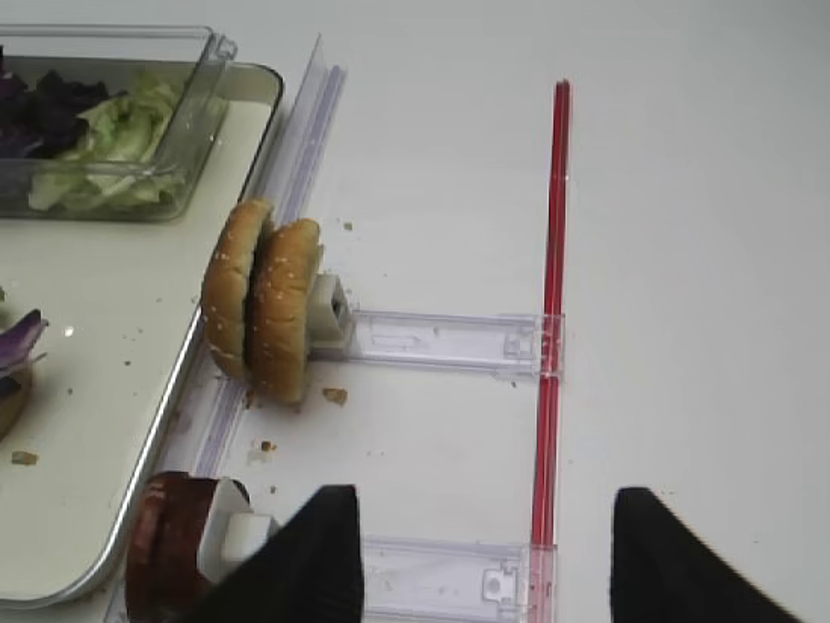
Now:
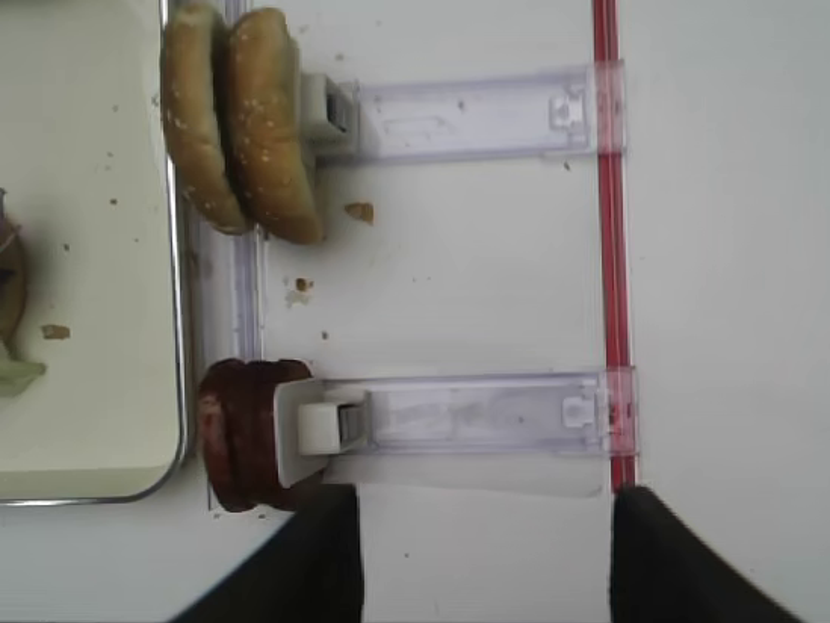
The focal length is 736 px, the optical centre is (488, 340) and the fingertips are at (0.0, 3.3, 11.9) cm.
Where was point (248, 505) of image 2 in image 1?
[155, 614]
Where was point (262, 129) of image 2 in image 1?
[283, 278]
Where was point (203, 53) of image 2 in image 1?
[257, 220]
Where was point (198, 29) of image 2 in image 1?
[259, 208]
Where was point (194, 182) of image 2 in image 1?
[217, 303]
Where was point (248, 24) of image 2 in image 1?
[294, 222]
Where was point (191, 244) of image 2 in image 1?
[179, 403]
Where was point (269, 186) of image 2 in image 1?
[275, 319]
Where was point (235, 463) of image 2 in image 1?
[157, 548]
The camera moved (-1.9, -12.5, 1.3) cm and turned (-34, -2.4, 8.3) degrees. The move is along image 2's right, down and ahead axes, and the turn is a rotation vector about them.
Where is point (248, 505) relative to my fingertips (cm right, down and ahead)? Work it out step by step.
Same point in image 1: (155, 614)
Lens distortion: small
Without the rotation = (155, 614) rotated by (34, 2.4, -8.3) degrees = (217, 203)
Parallax in y = 203 − 505 = -302 px
Pixels from centre = 203 − 340 = -137 px
Depth = (focal length × move down − pixels from centre × move ahead) ÷ parallax = (736 × (-12.5) − (-137) × 1.3) ÷ (-302) = (-9200 − (-178.1)) ÷ (-302) = -9021.9 ÷ (-302) = 29.9 cm
Right of the camera ≈ -9.6 cm
Down from the camera ≈ 6.7 cm
Offset = (right, down, depth) − fingertips = (-9.6, 6.7, 29.9) − (0.0, 3.3, 11.9) = (-9.6, 3.4, 18.0) cm
Would the fingertips close on that exact spot? no
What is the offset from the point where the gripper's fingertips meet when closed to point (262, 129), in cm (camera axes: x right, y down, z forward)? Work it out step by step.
Same point in image 1: (283, 278)
Lens distortion: small
Without the rotation = (283, 278) rotated by (34, 2.4, -8.3) degrees = (222, -204)
Parallax in y = -204 − 129 = -333 px
Pixels from centre = -204 − 340 = -544 px
Depth = (focal length × move down − pixels from centre × move ahead) ÷ parallax = (736 × (-12.5) − (-544) × 1.3) ÷ (-333) = (-9200 − (-707.2)) ÷ (-333) = -8492.8 ÷ (-333) = 25.5 cm
Right of the camera = (x − centre x) × depth ÷ focal length = (262 − 488) × 25.5 ÷ 736 = -7.8 cm
Down from the camera = (y − centre y) × depth ÷ focal length = (129 − 340) × 25.5 ÷ 736 = -7.3 cm
Offset = (right, down, depth) − fingertips = (-7.8, -7.3, 25.5) − (0.0, 3.3, 11.9) = (-7.8, -10.6, 13.6) cm
Would the fingertips close on that exact spot? no
